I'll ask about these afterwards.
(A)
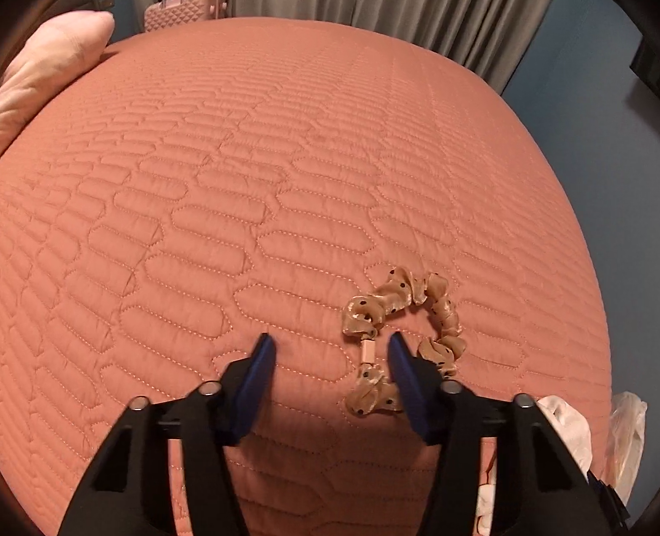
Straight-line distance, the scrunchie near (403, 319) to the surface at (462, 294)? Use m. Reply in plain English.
~0.052 m

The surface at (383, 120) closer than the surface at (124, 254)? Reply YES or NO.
NO

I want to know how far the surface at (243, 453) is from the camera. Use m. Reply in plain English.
Around 0.094 m.

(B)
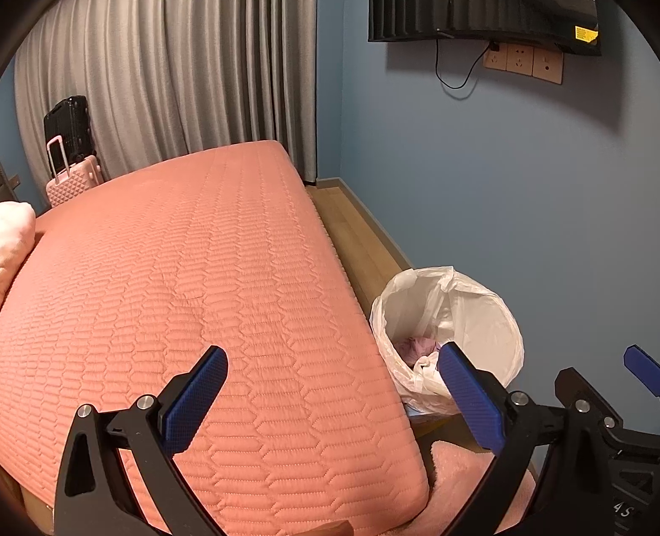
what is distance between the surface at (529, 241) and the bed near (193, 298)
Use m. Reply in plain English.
Best guess: 0.774 m.

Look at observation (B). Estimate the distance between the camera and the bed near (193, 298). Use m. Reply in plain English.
About 0.408 m from the camera.

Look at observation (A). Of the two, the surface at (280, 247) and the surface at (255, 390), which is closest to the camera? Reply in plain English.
It looks like the surface at (255, 390) is nearer.

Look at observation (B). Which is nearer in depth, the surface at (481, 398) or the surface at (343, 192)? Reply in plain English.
That would be the surface at (481, 398).

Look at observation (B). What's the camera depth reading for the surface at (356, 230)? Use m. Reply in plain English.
That's 1.452 m.

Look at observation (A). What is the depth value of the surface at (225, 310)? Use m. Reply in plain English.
Depth: 0.126 m.

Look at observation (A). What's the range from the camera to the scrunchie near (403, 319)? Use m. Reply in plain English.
It's about 0.139 m away.

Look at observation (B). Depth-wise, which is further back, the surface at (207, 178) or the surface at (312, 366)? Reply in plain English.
The surface at (207, 178) is the more distant one.

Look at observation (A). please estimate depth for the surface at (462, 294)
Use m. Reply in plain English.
Close to 0.157 m.

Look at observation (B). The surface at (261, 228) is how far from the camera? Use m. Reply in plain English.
The depth is 0.557 m.

